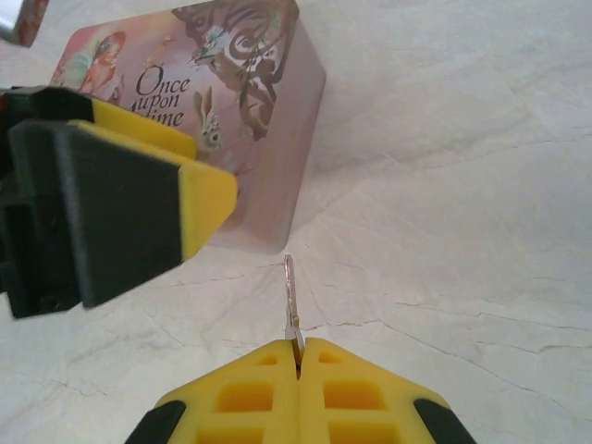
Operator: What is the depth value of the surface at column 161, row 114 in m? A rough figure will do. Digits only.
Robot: 0.26
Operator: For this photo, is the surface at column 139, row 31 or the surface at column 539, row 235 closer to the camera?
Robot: surface at column 539, row 235
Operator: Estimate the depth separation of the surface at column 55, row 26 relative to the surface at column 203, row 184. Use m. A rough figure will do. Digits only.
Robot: 0.44
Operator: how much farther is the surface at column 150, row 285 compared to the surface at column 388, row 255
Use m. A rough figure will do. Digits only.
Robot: 0.08
